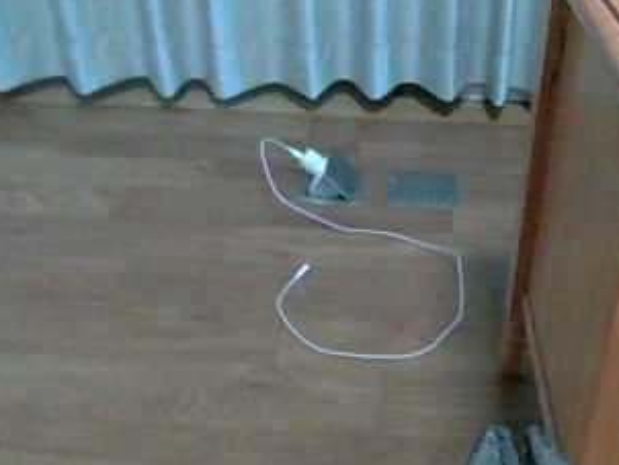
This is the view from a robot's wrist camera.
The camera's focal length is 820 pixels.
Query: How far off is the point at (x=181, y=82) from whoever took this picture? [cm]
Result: 177.4 centimeters.
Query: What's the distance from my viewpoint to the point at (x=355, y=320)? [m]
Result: 1.086 meters.
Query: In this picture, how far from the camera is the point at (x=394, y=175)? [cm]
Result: 146.4 centimeters.
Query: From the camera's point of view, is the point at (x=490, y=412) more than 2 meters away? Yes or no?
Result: No.
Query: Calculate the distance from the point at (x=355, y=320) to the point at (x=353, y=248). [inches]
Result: 7.3 inches.
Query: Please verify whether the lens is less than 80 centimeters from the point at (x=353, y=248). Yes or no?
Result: No.
